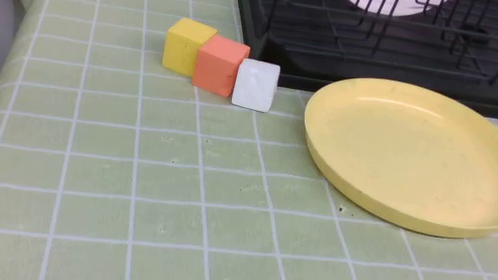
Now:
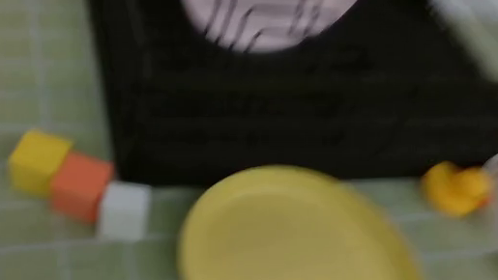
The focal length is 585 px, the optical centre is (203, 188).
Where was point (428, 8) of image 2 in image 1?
out of view
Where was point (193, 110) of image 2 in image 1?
[322, 36]
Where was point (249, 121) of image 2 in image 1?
[373, 49]
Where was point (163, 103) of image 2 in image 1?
[296, 27]
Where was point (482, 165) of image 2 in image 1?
out of view
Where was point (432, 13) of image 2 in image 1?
out of view
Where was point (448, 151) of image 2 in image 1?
out of view
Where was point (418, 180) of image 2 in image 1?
out of view
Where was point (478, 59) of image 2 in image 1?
out of view
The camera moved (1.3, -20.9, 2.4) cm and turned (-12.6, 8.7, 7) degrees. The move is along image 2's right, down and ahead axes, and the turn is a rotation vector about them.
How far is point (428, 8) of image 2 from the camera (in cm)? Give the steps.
Match in image 1: out of view, so can't triangulate
Estimated depth ≈ 70.3 cm
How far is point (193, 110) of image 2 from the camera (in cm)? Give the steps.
Match in image 1: (322, 36)
Lens distortion: small
Corrected for the turn = (322, 36) rotated by (12.6, -8.7, -7) degrees = (209, -117)
Shift in y = -117 - 110 = -227 px
Pixels from centre = -117 - 188 = -305 px
Depth = (focal length · move down - pixels from centre · move ahead) / shift = (585 · (-20.9) - (-305) · 2.4) / (-227) = (-12226.5 - (-732)) / (-227) = -11494.5 / (-227) = 50.6 cm
